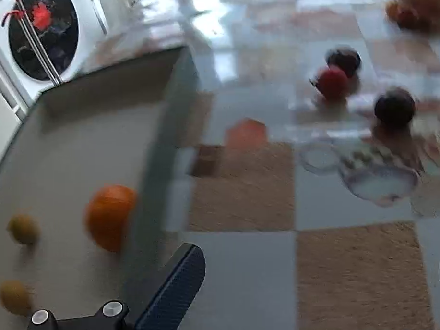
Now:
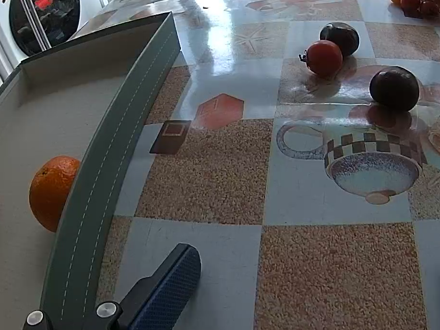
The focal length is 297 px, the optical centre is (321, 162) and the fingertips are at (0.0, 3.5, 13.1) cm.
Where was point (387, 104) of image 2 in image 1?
[388, 122]
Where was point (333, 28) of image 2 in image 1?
[338, 54]
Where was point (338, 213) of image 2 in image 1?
[354, 216]
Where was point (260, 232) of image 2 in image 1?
[294, 236]
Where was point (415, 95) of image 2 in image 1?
[412, 112]
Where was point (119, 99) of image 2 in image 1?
[154, 129]
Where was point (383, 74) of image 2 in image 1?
[384, 96]
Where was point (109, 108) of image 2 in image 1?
[148, 140]
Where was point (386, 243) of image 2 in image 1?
[394, 238]
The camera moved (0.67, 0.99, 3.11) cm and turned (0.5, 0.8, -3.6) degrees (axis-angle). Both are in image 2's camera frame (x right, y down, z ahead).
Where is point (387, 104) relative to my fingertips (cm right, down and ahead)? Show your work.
In image 1: (388, 122)
Lens distortion: small
With the camera's turn undone = (388, 122) rotated by (-0.5, -0.8, 3.6) degrees = (386, 129)
Disparity in y = 129 - 104 = 25 px
Pixels from centre = 129 - 162 = -33 px
Depth = (focal length * move down - pixels from centre * move ahead) / disparity = (297 * 0.99 - (-33) * 3.11) / 25 = (294.03 - (-102.63)) / 25 = 396.66 / 25 = 15.9 cm
Right of the camera = (x - centre x) * depth / focal length = (387 - 321) * 15.9 / 297 = 3.5 cm
Down from the camera = (y - centre y) * depth / focal length = (104 - 162) * 15.9 / 297 = -3.1 cm
Offset = (right, down, depth) - fingertips = (3.5, -3.1, 15.9) - (0.0, 3.5, 13.1) = (3.5, -6.6, 2.8) cm
Would closing now pinch that exact spot? no
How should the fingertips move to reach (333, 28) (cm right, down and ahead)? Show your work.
In image 1: (338, 54)
Lens distortion: too large to triangulate
Estimated depth ≈ 18.8 cm
Right of the camera ≈ 0.8 cm
Down from the camera ≈ -9.1 cm
Offset = (right, down, depth) - fingertips = (0.8, -9.1, 18.8) - (0.0, 3.5, 13.1) = (0.8, -12.6, 5.7) cm
Would closing now pinch that exact spot? no
